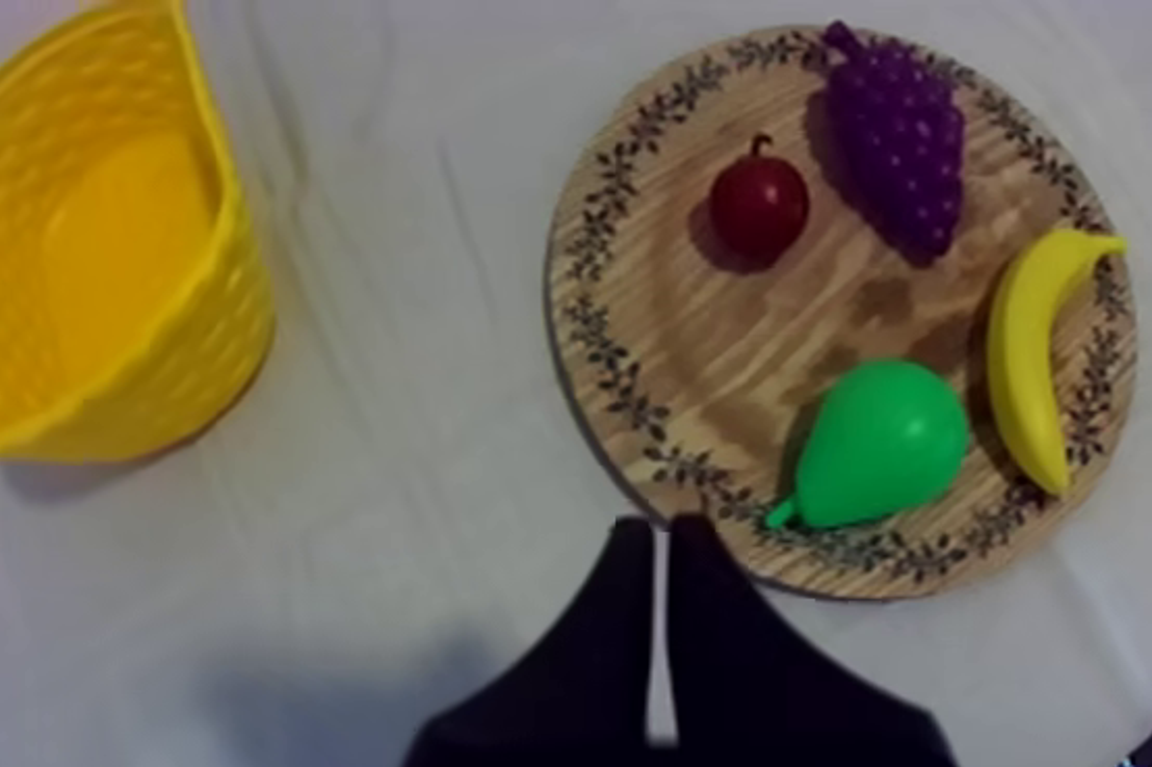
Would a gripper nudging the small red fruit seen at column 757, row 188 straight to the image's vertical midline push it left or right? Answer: Left.
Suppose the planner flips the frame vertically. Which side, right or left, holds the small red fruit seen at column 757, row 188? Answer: Right.
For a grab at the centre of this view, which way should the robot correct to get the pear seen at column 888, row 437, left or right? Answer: Right.
